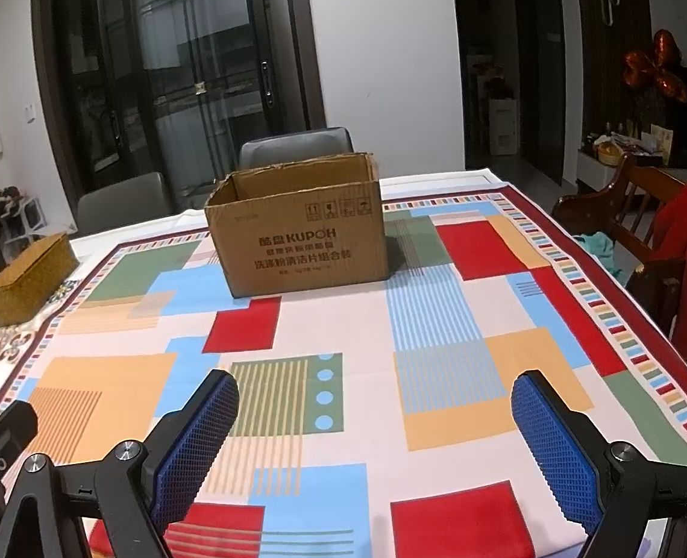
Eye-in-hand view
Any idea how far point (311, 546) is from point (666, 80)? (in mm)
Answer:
They're about 2885 mm apart.
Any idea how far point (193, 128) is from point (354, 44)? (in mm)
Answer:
They're about 871 mm apart.
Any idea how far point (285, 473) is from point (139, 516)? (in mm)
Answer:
They're about 270 mm apart.
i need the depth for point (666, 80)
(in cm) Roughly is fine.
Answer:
Depth: 147 cm.
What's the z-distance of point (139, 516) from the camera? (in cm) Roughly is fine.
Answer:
Somewhere near 5 cm.
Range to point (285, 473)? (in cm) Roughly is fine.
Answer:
I'd say 29 cm.
